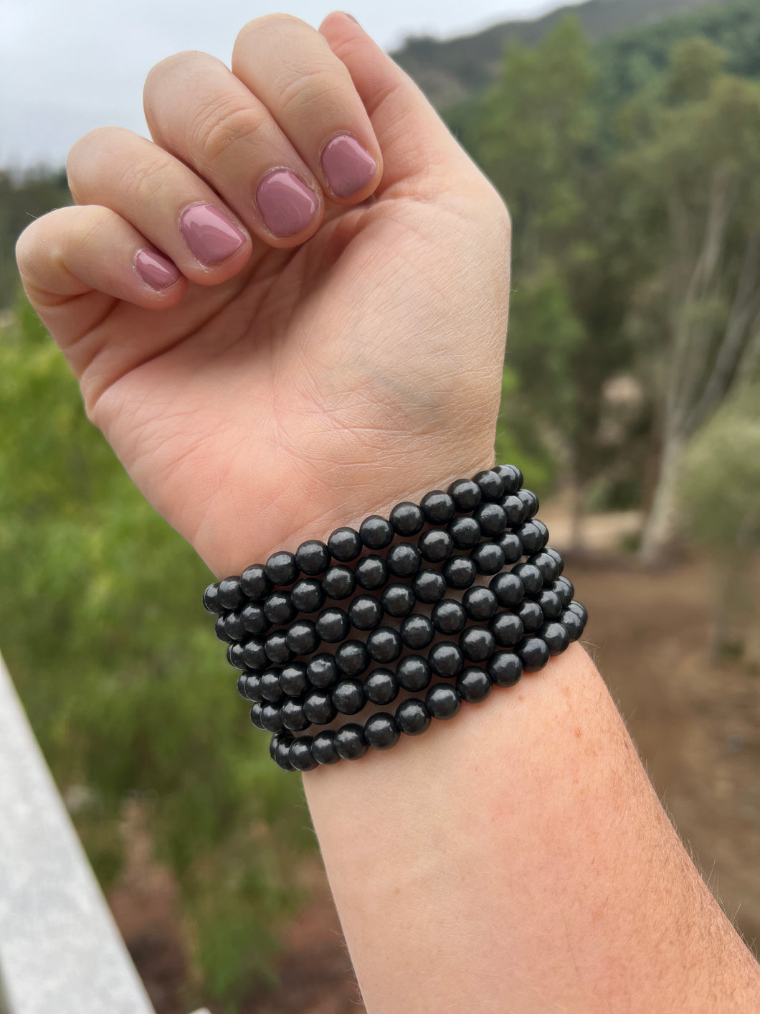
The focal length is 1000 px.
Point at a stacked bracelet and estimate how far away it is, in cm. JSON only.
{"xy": [395, 618], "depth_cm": 19.2}
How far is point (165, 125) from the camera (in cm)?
19.1
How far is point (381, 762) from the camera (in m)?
0.18
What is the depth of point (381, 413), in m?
0.21
